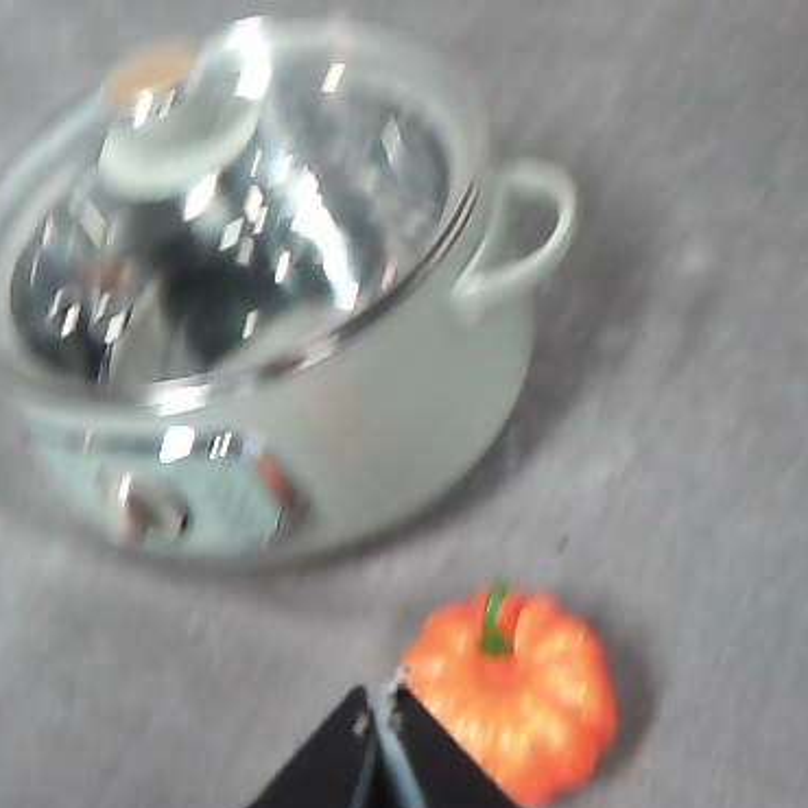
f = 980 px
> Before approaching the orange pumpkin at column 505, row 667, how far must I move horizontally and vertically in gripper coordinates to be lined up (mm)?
Move 47 millimetres right and 110 millimetres down.
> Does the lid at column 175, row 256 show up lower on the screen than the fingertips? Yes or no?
No.
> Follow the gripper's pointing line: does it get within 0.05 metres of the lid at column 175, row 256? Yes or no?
no
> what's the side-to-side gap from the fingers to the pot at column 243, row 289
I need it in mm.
Close to 74 millimetres left.
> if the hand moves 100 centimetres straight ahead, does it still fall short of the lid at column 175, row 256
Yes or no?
no
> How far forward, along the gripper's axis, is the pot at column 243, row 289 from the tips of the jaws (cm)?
About 43.7 centimetres.
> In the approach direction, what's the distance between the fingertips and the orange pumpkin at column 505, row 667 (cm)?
20.5 centimetres ahead.
